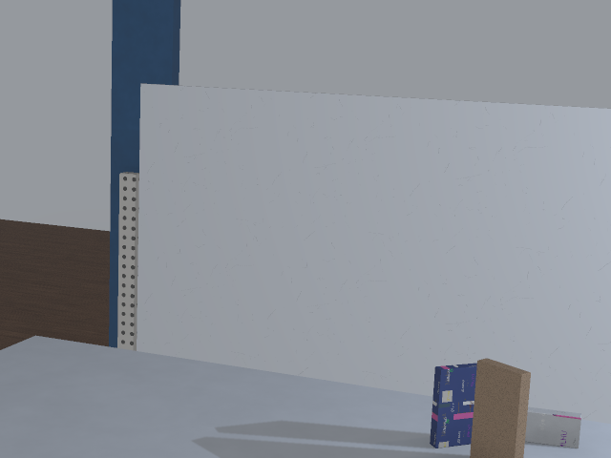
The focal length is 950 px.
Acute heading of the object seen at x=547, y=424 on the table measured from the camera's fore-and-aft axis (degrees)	76°
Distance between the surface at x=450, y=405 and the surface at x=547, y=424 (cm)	12.9 centimetres
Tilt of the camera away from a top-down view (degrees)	80°
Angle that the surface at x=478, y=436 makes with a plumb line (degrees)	0°
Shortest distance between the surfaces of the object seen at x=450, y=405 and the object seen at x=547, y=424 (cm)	3.6 centimetres
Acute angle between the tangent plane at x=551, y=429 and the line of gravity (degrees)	0°
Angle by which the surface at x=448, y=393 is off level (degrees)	90°
